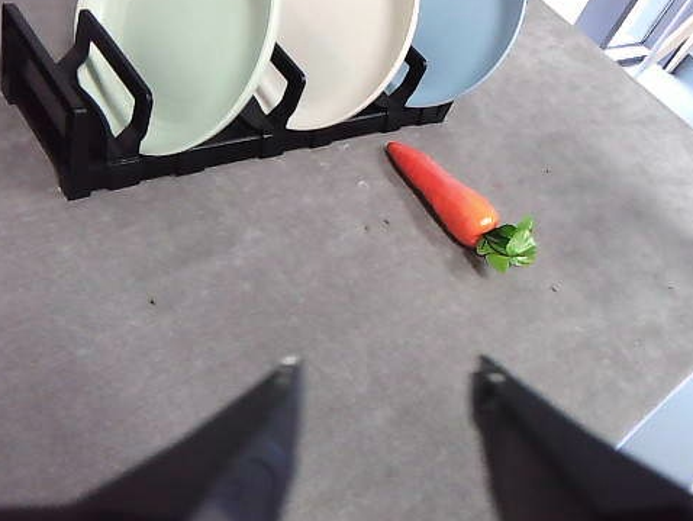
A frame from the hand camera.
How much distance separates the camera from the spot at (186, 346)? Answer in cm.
42.3 centimetres
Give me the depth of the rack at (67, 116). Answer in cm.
42.3 centimetres
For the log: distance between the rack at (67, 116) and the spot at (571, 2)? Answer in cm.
156.8 centimetres
